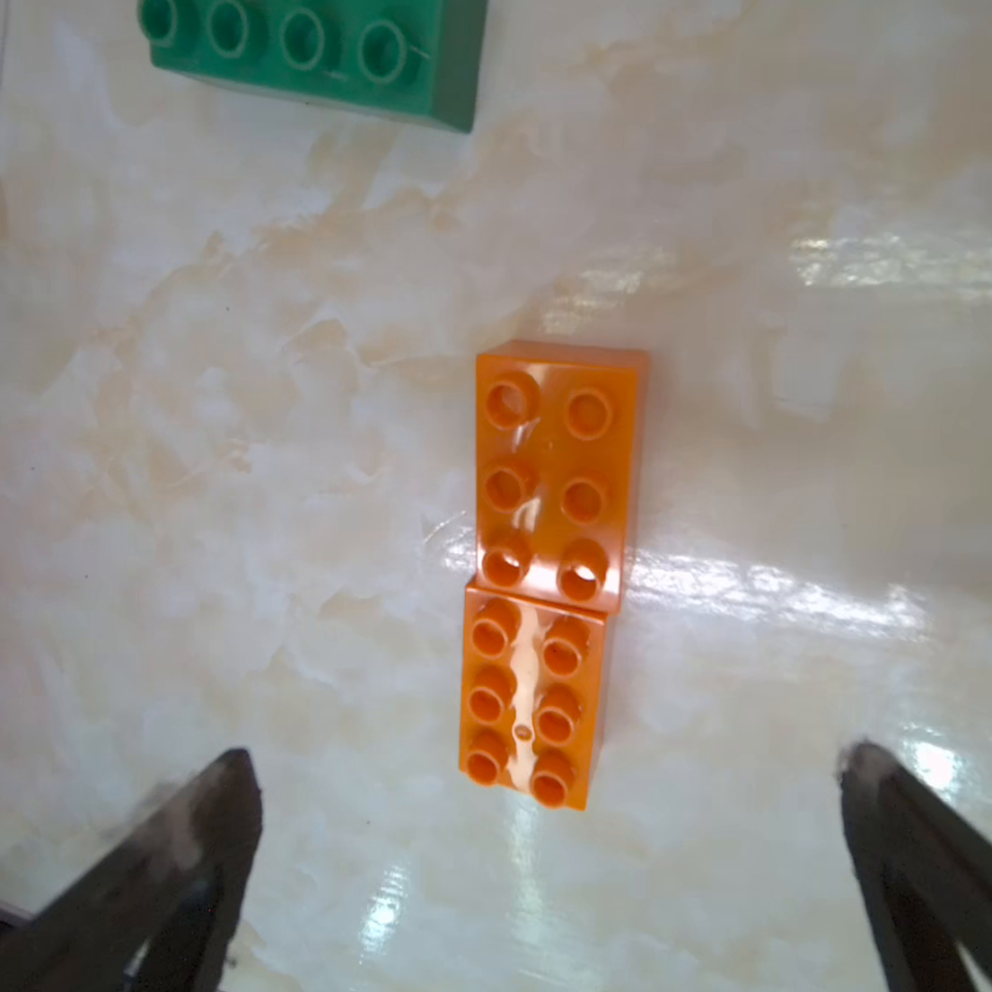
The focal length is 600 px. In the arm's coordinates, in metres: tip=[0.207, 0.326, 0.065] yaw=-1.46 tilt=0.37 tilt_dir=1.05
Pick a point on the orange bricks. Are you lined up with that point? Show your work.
Orange bricks: at (541, 574)
Spot straight below the gripper: (590, 669)
Error right in the image ≈ -0.010 m
Error up in the image ≈ 0.018 m
Image right, in the arm's axes = (cos(yaw), sin(yaw)) = (cos(-1.46), sin(-1.46)) = (0.111, -0.994)
Image up, in the arm's axes = (-sin(yaw), cos(yaw)) = (0.994, 0.111)
Move = error right * image right + error up * image up = -0.010 * (0.111, -0.994) + 0.018 * (0.994, 0.111) = (0.017, 0.012) m
New position = tip + move = (0.207, 0.326) + (0.017, 0.012) = (0.224, 0.338) m
Distance to move = sqrt(0.017^2 + 0.012^2) = 0.021 m
Lined up (within 0.02 m)? 0.021 >= 0.02, so no
